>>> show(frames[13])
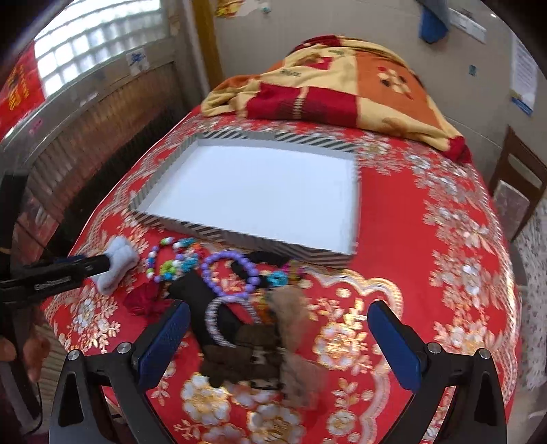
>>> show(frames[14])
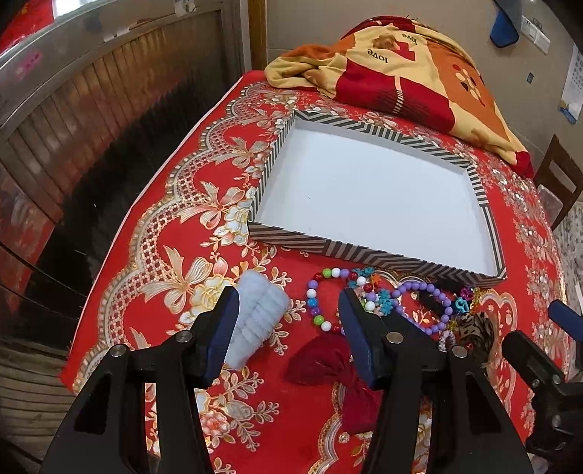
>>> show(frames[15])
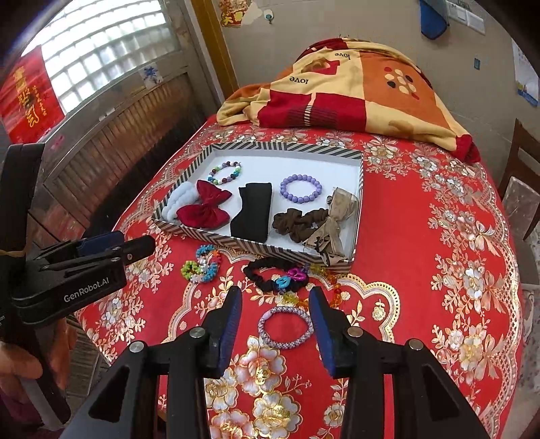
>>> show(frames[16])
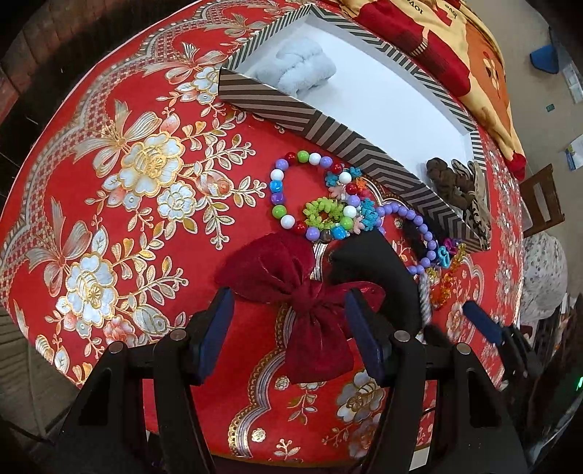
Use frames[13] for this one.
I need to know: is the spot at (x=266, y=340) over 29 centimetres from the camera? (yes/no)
no
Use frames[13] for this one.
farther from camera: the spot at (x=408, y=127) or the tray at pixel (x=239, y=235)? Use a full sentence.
When the spot at (x=408, y=127) and the tray at pixel (x=239, y=235) are compared by camera distance, the farther is the spot at (x=408, y=127).
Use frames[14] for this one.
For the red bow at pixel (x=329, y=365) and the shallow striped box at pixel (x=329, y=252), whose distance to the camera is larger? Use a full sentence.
Of the red bow at pixel (x=329, y=365) and the shallow striped box at pixel (x=329, y=252), the one sitting further away is the shallow striped box.
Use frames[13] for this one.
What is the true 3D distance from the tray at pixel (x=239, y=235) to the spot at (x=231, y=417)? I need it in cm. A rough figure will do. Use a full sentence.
The distance separating the tray at pixel (x=239, y=235) and the spot at (x=231, y=417) is roughly 20 centimetres.
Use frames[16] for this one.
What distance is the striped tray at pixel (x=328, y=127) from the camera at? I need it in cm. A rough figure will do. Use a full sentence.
Looking through the camera, the striped tray at pixel (x=328, y=127) is about 15 centimetres away.
